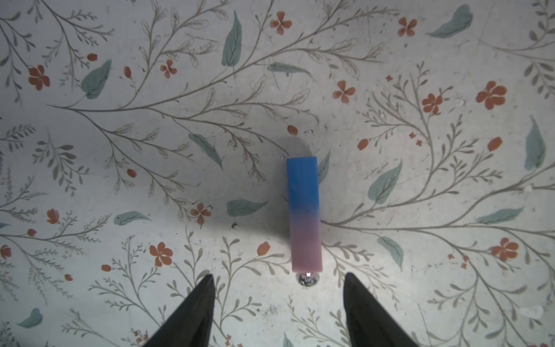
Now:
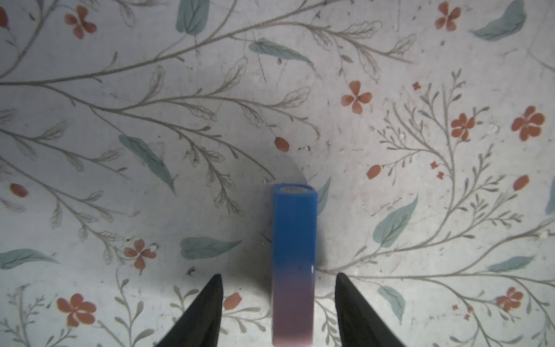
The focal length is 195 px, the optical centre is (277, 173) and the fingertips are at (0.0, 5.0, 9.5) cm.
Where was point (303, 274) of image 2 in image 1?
[311, 215]
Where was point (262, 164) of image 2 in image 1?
[279, 145]
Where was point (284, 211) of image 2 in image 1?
[293, 172]
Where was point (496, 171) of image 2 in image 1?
[469, 136]
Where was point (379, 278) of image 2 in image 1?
[377, 229]
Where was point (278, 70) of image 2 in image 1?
[287, 80]
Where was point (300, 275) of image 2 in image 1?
[308, 217]
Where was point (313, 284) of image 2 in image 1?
[318, 222]
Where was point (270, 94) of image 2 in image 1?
[282, 97]
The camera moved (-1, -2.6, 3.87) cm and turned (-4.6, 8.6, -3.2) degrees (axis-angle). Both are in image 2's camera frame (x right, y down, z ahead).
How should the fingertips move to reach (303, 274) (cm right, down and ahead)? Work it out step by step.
Same point in image 1: (311, 215)
Lens distortion: small
Without the rotation = (311, 215) rotated by (4.6, -8.6, 3.2) degrees = (279, 199)
Shift in y = 199 - 274 = -75 px
Pixels from centre = 199 - 173 = 26 px
Depth = (focal length × move down - pixels from centre × move ahead) / shift = (195 × (-2.6) - 26 × 3.87) / (-75) = (-507 - 100.62) / (-75) = -607.62 / (-75) = 8.1 cm
Right of the camera ≈ 1.1 cm
Down from the camera ≈ 3.9 cm
From the fingertips = (right, down, depth) - fingertips = (1.1, 3.9, 8.1) - (0.0, 5.0, 9.5) = (1.1, -1.1, -1.4) cm
Would the fingertips close on that exact spot? maybe
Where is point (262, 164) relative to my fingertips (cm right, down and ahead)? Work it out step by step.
Same point in image 1: (279, 145)
Lens distortion: small
Without the rotation = (279, 145) rotated by (4.6, -8.6, 3.2) degrees = (251, 128)
Shift in y = 128 - 164 = -36 px
Pixels from centre = 128 - 173 = -45 px
Depth = (focal length × move down - pixels from centre × move ahead) / shift = (195 × (-2.6) - (-45) × 3.87) / (-36) = (-507 - (-174.15)) / (-36) = -332.85 / (-36) = 9.2 cm
Right of the camera = (x - centre x) × depth / focal length = (262 - 277) × 9.2 / 195 = -0.7 cm
Down from the camera = (y - centre y) × depth / focal length = (164 - 173) × 9.2 / 195 = -0.4 cm
From the fingertips = (right, down, depth) - fingertips = (-0.7, -0.4, 9.2) - (0.0, 5.0, 9.5) = (-0.7, -5.4, -0.3) cm
Would the fingertips close on that exact spot? no
